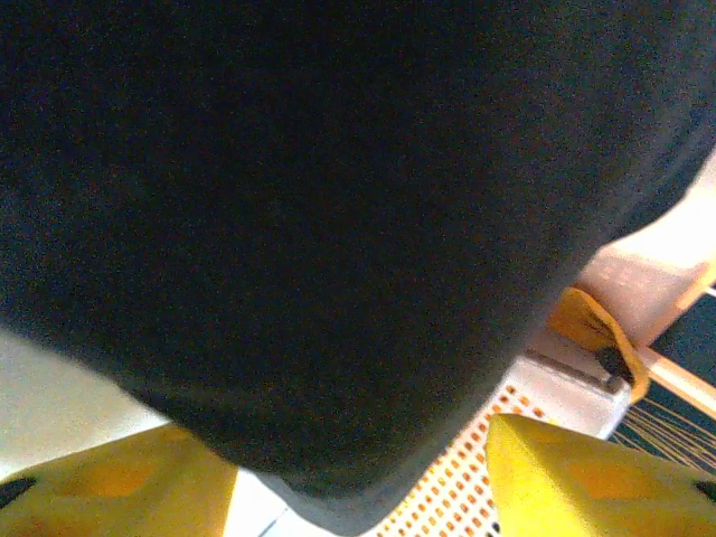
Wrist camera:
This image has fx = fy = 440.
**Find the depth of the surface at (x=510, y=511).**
Roughly 79 millimetres

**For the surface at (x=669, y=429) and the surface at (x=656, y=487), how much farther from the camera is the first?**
Roughly 447 millimetres

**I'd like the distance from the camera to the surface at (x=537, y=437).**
Roughly 78 millimetres

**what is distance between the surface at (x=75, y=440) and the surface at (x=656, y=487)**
Roughly 101 millimetres

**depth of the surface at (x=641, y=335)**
Roughly 449 millimetres

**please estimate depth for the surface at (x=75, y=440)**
Roughly 86 millimetres

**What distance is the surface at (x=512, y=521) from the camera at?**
Roughly 78 millimetres

